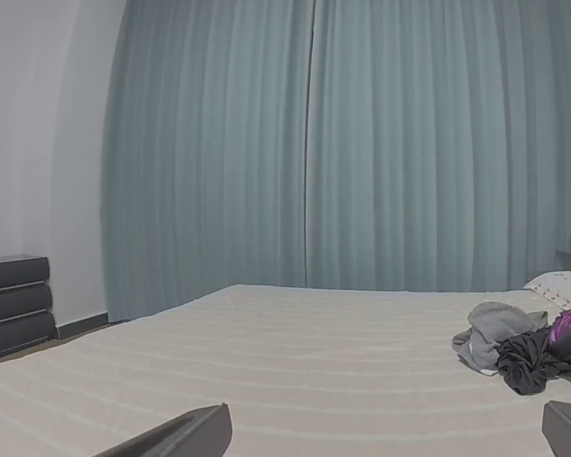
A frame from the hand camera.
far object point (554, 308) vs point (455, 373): point (554, 308)
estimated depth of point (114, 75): 2.58 meters
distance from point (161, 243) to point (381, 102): 1.72 meters
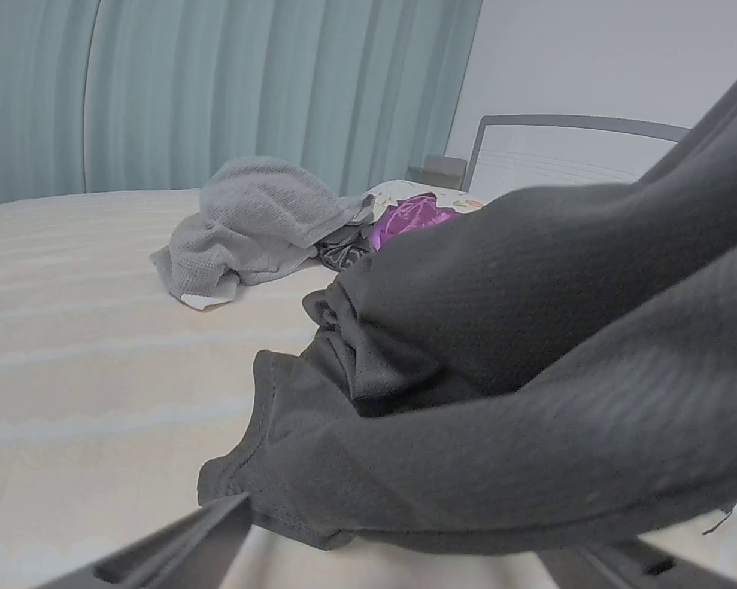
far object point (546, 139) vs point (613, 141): point (546, 139)
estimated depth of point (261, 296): 0.30 meters
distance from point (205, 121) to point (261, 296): 1.30 meters
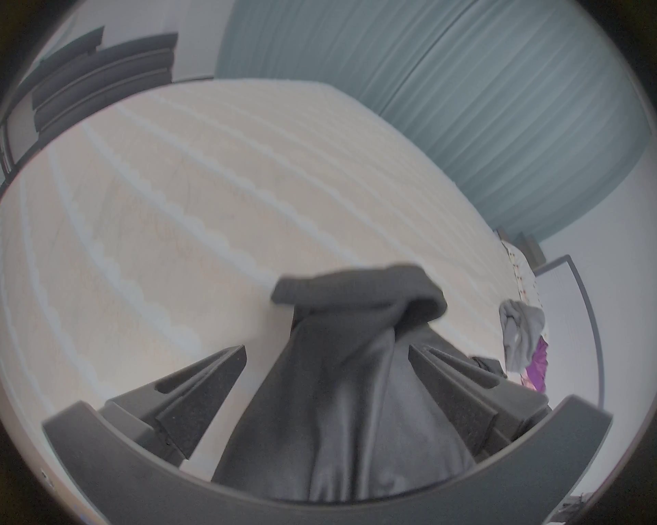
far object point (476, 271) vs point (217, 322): point (476, 271)
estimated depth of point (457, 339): 0.23 meters
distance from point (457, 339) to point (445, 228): 0.27 meters
